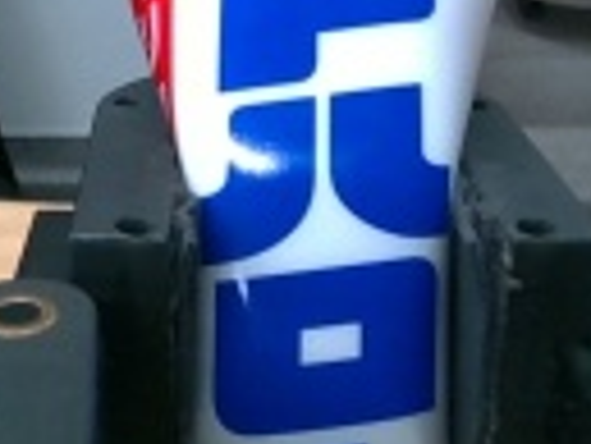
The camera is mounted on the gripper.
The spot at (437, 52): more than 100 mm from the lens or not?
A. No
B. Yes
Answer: A
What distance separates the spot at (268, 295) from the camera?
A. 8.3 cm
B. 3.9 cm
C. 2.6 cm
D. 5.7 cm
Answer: A
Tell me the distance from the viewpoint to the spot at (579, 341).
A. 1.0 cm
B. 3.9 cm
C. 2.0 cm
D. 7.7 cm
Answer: D
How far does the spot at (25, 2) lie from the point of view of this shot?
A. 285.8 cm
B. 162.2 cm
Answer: B
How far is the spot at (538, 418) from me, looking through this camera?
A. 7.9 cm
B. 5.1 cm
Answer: A
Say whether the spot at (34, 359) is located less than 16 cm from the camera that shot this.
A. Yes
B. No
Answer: A
